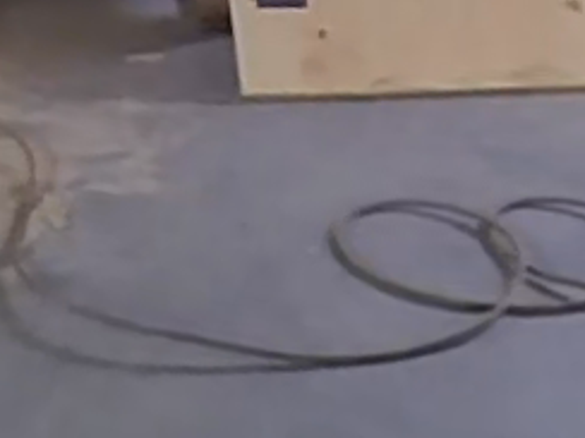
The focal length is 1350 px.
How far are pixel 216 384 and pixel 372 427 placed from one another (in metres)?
0.163

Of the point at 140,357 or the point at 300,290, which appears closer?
the point at 140,357

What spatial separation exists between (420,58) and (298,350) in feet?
2.747

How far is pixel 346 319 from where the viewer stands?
1498 millimetres

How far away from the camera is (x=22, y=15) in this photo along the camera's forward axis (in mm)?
2281

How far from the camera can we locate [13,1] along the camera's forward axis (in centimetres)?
227.6

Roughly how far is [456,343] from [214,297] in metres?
0.269

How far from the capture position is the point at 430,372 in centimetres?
141.5

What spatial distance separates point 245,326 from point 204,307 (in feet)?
0.168

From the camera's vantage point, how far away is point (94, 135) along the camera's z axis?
6.146 ft

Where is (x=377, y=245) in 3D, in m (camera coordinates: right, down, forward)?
(0.103, 0.032, 1.639)

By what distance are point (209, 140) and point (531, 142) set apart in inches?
19.09

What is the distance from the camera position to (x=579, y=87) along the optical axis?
2223 millimetres

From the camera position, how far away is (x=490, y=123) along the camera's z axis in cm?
204.6

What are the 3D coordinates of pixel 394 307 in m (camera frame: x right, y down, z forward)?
(0.115, 0.100, 1.533)

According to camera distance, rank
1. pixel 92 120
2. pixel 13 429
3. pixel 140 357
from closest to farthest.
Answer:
pixel 13 429 → pixel 140 357 → pixel 92 120

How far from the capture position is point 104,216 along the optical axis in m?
1.646

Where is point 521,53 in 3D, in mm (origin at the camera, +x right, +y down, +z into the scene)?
(375, -271, 2205)

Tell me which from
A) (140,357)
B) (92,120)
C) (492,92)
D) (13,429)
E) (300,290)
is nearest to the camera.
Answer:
(13,429)

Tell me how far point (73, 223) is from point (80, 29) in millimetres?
780

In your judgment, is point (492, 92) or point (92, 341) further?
point (492, 92)

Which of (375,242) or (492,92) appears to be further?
(492,92)

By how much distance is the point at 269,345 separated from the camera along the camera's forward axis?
1.425 meters
